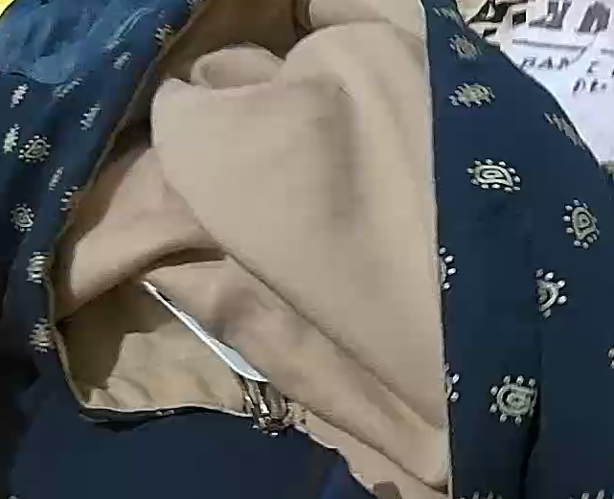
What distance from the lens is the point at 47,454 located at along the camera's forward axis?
0.635 feet

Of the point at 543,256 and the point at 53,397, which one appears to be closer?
the point at 543,256

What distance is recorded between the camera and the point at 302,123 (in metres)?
0.154

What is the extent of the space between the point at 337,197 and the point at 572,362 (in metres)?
0.068

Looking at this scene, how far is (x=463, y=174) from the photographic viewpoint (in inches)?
4.82

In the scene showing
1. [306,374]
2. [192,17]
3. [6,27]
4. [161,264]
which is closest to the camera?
[306,374]

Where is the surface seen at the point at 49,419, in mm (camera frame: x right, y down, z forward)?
(-99, 58, 199)

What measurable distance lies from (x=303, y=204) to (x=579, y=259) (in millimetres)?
67

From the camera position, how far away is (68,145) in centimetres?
21.1

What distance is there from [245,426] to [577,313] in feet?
0.351

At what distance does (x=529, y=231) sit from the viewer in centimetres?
11.5

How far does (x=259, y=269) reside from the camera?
5.77 inches

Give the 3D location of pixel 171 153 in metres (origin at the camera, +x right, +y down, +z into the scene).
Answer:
(-0.041, -0.028, 0.171)

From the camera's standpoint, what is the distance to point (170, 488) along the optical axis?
174mm

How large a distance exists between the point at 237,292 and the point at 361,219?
0.045m

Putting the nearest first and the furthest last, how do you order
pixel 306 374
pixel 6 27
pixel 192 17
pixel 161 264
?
pixel 306 374, pixel 161 264, pixel 192 17, pixel 6 27

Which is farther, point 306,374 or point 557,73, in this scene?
point 557,73

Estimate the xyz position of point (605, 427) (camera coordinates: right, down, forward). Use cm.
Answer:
(5.5, 3.4, 9.7)

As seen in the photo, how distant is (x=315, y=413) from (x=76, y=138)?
0.137 m

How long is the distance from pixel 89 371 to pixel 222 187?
0.294 feet

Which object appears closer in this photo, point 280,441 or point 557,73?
point 280,441

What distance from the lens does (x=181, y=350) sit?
0.191 meters

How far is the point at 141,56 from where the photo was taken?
0.673 feet
